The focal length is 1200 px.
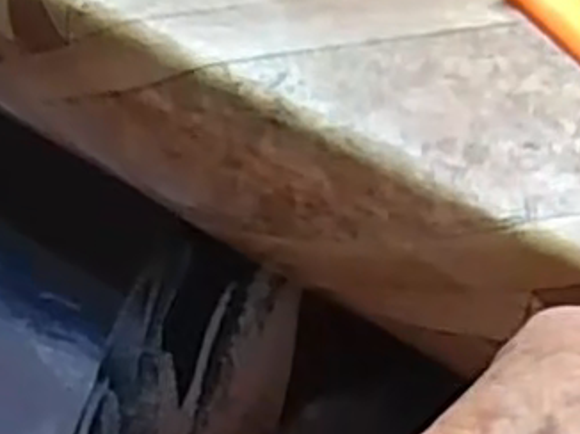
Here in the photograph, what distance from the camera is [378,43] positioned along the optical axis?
34.3 centimetres

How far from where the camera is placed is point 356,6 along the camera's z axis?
0.350 metres

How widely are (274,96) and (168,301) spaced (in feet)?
0.507

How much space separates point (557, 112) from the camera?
330 millimetres

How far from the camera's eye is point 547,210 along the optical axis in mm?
314

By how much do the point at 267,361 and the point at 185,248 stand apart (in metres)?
0.061

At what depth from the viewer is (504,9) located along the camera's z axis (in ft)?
1.143

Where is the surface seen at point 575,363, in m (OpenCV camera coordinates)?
(0.056, 0.029, 0.237)

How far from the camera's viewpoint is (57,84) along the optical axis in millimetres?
384

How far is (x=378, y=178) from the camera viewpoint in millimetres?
326

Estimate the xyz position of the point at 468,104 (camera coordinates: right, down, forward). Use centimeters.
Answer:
(4.8, -3.0, 33.2)

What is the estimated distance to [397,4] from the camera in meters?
0.350

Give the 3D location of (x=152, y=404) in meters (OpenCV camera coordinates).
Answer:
(-0.051, 0.070, 0.440)

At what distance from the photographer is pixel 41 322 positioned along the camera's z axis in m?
0.621
